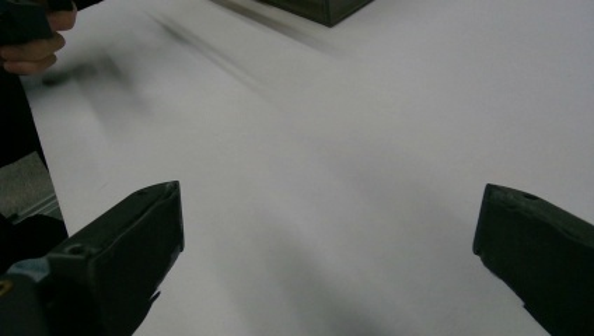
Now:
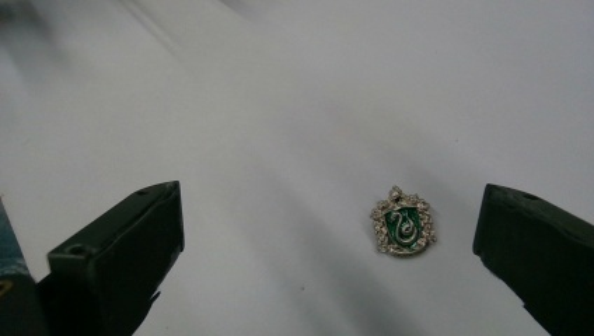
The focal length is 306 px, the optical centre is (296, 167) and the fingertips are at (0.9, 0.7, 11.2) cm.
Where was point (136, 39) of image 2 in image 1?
[216, 82]
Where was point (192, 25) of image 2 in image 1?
[275, 66]
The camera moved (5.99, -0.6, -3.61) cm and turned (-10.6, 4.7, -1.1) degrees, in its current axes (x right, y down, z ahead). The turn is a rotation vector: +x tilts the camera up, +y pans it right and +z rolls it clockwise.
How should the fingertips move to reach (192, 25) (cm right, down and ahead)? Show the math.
Match in image 1: (275, 66)
Lens distortion: small
Without the rotation = (275, 66) rotated by (10.6, -4.7, 1.1) degrees = (249, -4)
Disparity in x = 249 - 192 = 57 px
Pixels from centre = 249 - 296 = -47 px
Depth = (focal length * move right - pixels from centre * move ahead) / disparity = (306 * 5.99 - (-47) * (-3.61)) / 57 = (1832.94 - 169.67) / 57 = 1663.27 / 57 = 29.2 cm
Right of the camera = (x - centre x) * depth / focal length = (192 - 296) * 29.2 / 306 = -9.9 cm
Down from the camera = (y - centre y) * depth / focal length = (25 - 167) * 29.2 / 306 = -13.6 cm
From the fingertips = (right, down, depth) - fingertips = (-9.9, -13.6, 29.2) - (0.9, 0.7, 11.2) = (-10.8, -14.3, 18.0) cm
Between the fingers? no
